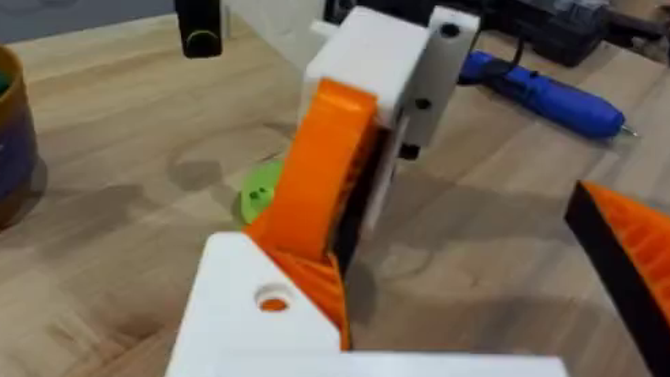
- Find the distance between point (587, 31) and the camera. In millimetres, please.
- 742 mm
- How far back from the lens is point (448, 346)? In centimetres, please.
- 33.5 cm
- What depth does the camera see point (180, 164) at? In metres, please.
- 0.433 m
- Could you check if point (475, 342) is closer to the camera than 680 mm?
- yes
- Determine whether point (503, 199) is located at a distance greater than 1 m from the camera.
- no
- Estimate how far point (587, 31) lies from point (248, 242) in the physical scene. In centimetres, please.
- 77.5 cm
